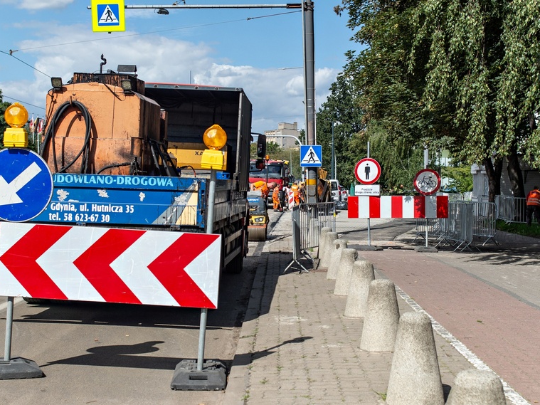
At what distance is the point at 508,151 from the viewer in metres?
14.3

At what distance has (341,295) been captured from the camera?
421 inches

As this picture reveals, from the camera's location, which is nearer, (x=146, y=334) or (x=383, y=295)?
(x=383, y=295)

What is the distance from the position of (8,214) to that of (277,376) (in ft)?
9.42

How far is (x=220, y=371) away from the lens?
6277 millimetres

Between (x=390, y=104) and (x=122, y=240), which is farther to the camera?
(x=390, y=104)

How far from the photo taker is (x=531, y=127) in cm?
1530

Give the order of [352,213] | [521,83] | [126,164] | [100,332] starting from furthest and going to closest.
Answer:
1. [352,213]
2. [521,83]
3. [126,164]
4. [100,332]

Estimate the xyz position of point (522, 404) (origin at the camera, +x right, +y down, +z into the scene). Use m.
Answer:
(2.00, 1.60, 5.38)

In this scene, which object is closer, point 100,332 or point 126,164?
point 100,332

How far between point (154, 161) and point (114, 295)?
4.75 metres

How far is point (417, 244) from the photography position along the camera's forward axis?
20.9 metres

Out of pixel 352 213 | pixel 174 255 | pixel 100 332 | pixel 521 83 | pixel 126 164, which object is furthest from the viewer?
pixel 352 213

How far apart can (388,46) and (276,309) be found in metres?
10.9

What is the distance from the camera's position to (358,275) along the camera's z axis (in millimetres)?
8820

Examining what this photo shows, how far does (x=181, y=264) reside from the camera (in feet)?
20.2

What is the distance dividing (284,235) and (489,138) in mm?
11971

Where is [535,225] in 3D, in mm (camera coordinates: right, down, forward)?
(11491, 986, 29385)

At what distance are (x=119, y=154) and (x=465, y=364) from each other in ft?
19.6

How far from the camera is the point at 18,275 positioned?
20.8ft

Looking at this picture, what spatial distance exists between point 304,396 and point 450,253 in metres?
13.2

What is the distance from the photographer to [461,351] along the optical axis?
709 centimetres

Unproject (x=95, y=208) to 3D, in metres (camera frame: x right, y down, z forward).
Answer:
(-2.17, 0.07, 8.50)
